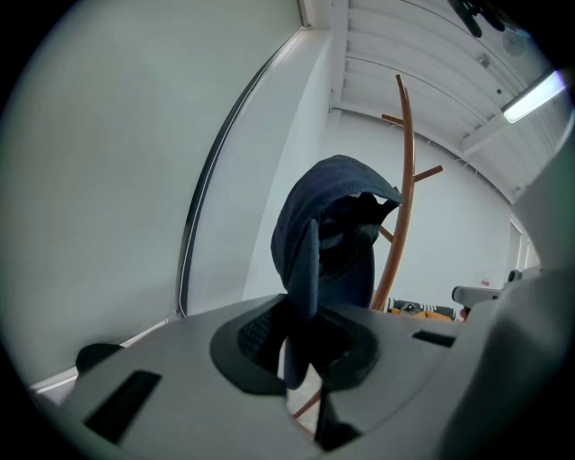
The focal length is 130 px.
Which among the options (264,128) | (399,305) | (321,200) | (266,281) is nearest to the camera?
(321,200)

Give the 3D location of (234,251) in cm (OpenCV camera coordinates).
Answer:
(-16.7, 6.7, 39.8)

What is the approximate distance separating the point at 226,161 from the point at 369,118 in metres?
1.829

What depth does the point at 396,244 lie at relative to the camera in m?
0.279

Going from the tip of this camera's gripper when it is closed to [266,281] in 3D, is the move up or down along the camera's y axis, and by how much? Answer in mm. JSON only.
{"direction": "down", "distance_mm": 201}

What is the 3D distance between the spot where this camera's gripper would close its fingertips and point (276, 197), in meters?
0.380

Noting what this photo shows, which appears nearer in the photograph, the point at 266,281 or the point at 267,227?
the point at 267,227

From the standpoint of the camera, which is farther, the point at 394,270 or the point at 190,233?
the point at 190,233

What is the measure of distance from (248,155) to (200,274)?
1.450ft

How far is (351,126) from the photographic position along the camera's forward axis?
4.153ft

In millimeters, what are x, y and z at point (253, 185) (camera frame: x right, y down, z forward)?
(-107, -134, 392)

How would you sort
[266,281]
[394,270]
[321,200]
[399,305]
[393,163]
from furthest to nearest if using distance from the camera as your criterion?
[393,163] > [399,305] > [266,281] > [394,270] > [321,200]

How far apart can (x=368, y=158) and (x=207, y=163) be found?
150.6 cm

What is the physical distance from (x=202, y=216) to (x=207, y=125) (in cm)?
30.7

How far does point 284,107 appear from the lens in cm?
37.9

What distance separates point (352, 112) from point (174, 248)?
209.6 centimetres

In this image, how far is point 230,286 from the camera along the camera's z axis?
1.307ft

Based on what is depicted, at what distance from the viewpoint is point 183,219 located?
0.379 m

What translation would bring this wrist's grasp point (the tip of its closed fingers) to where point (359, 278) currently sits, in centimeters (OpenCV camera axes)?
(7.6, 0.5, 3.6)

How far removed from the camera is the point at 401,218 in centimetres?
27.9

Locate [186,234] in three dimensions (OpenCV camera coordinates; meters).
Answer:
(-0.353, 0.016, 0.399)

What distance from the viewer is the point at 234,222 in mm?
401

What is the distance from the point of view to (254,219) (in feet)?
1.275

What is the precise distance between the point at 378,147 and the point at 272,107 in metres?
1.414

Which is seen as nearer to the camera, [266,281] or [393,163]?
[266,281]

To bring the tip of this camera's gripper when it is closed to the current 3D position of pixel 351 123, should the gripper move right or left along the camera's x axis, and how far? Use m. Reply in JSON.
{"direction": "right", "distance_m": 0.726}

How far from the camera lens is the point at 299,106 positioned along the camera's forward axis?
377 millimetres
